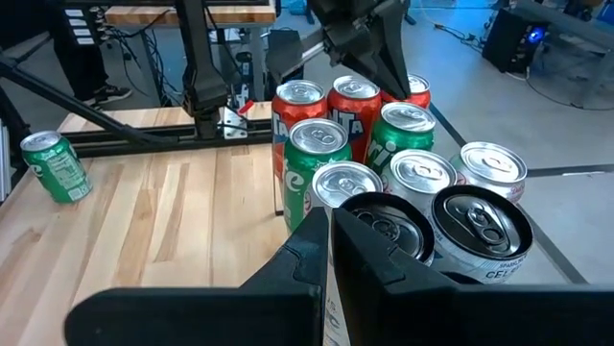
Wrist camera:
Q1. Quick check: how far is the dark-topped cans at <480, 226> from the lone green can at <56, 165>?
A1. 60.6 centimetres

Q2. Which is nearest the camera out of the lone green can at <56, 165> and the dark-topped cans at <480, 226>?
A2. The dark-topped cans

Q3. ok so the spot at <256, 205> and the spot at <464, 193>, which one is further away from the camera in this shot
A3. The spot at <256, 205>

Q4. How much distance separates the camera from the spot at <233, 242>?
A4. 51.2 centimetres

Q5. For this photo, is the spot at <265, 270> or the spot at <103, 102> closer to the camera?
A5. The spot at <265, 270>

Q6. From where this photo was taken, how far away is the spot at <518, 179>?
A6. 25.7 centimetres

